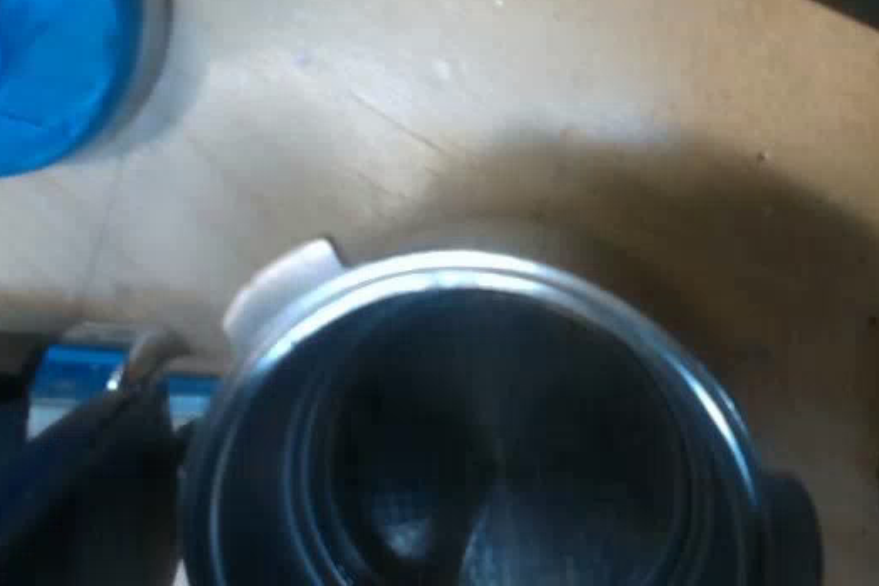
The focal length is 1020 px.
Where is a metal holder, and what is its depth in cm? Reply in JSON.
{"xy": [476, 435], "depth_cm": 12.5}
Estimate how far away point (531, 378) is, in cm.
12.3
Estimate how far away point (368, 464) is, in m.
0.123
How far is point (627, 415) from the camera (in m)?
0.122
